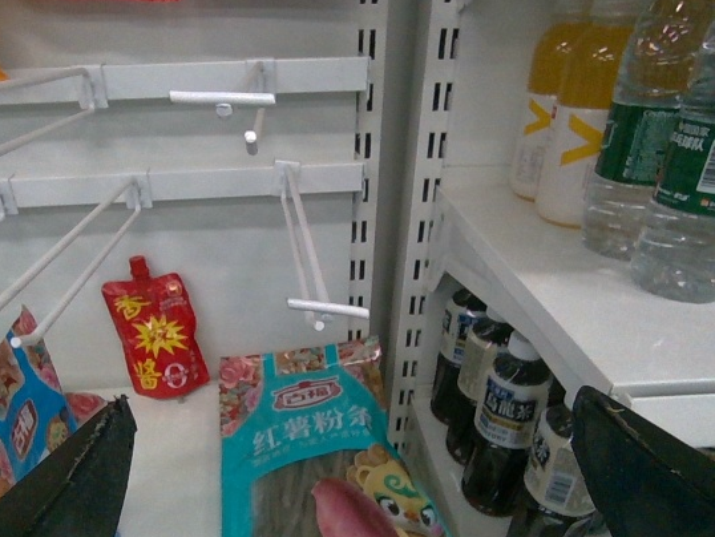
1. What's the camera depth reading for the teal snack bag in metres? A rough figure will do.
0.46m
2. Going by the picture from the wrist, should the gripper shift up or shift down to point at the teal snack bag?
down
